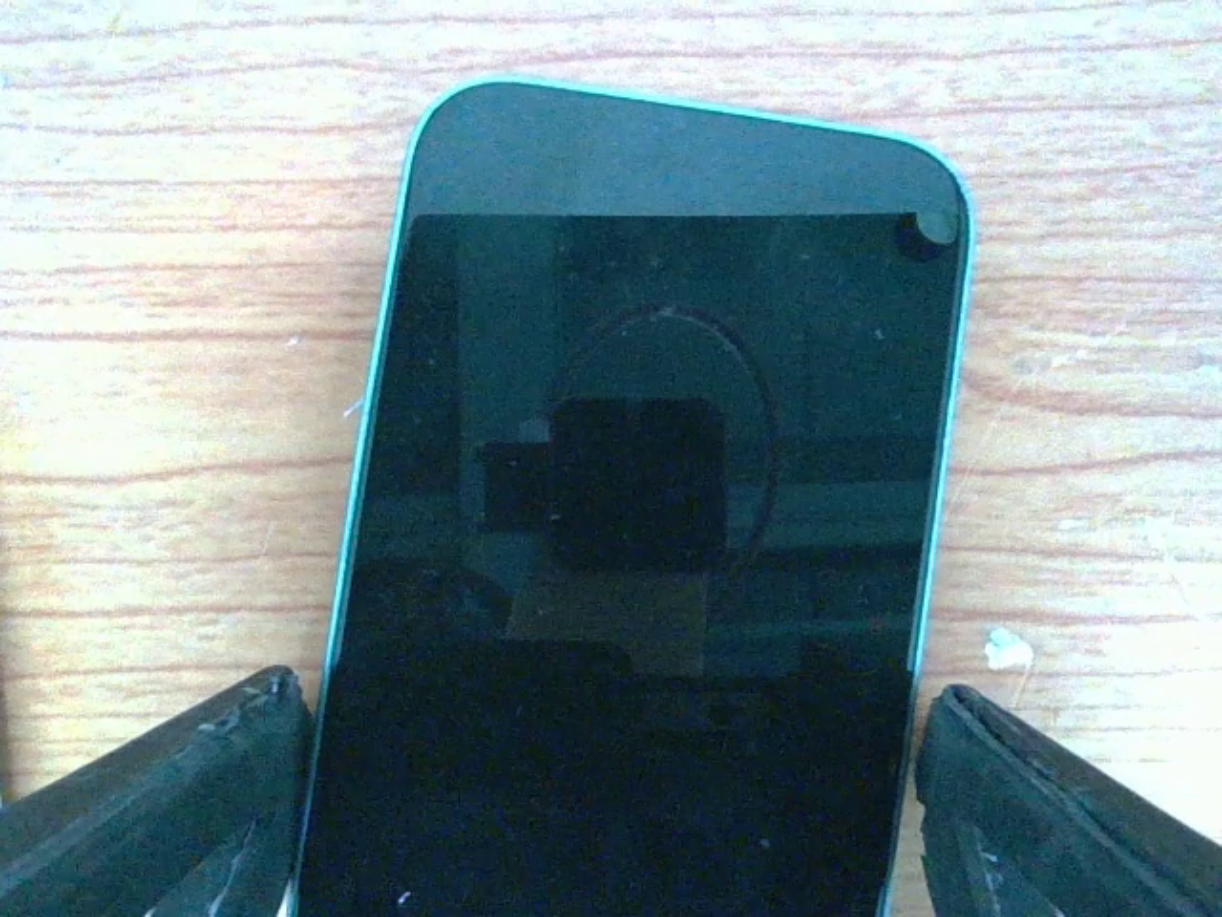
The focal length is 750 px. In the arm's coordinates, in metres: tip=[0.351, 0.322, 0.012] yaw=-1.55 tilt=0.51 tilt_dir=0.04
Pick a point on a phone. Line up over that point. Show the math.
Phone: at (638, 558)
Where the gripper would land: (621, 709)
Offset right in the picture ≈ 0.001 m
Offset up in the picture ≈ 0.020 m
Picture right, in the arm's axes = (cos(yaw), sin(yaw)) = (cos(-1.55), sin(-1.55)) = (0.021, -1.000)
Picture up, in the arm's axes = (-sin(yaw), cos(yaw)) = (1.000, 0.021)
Move = offset right × picture right + offset up × picture up = 0.001 × (0.021, -1.000) + 0.020 × (1.000, 0.021) = (0.020, -0.001) m
Goal = tip + move = (0.351, 0.322) + (0.020, -0.001) = (0.371, 0.321) m
Distance to move = √(0.020² + (-0.001)²) = 0.02002 m
Lined up to begin with (within 0.02 m)? 0.02002 ≥ 0.02, so no
